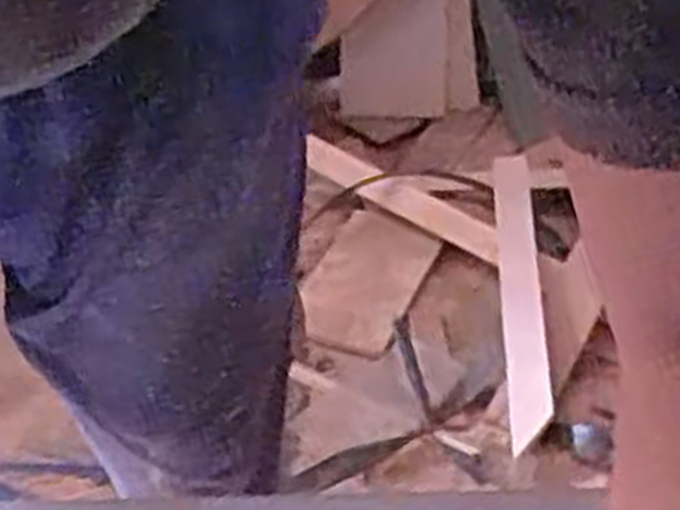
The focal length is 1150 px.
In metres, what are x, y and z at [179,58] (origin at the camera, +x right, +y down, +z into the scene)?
(-0.081, -0.099, 0.584)

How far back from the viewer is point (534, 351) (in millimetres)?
1427

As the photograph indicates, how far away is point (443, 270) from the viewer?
5.013ft

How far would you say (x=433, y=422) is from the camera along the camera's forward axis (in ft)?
4.440

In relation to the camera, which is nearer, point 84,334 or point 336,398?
point 84,334

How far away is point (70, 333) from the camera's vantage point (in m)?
0.648

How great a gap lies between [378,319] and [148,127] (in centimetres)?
90.6

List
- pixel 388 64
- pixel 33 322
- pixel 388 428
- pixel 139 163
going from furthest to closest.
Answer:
pixel 388 64, pixel 388 428, pixel 33 322, pixel 139 163

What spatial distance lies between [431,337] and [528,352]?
0.405ft

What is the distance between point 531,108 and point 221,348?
3.855ft

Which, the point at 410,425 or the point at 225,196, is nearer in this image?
the point at 225,196

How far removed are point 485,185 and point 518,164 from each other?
0.204 ft

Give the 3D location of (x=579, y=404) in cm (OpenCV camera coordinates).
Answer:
(28.4, 17.8, 136.3)

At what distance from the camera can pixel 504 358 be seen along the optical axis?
1.428 m

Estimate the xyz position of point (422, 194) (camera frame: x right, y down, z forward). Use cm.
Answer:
(11.7, -8.5, 162.5)

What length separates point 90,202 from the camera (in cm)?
60.3

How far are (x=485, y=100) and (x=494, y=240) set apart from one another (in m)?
0.370

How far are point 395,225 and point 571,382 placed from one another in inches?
13.64

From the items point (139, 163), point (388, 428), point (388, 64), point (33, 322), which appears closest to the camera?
point (139, 163)

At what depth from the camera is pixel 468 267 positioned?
1.524 m

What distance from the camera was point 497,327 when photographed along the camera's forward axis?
4.790ft

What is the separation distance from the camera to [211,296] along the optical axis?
2.168 ft

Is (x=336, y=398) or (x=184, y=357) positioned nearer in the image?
(x=184, y=357)
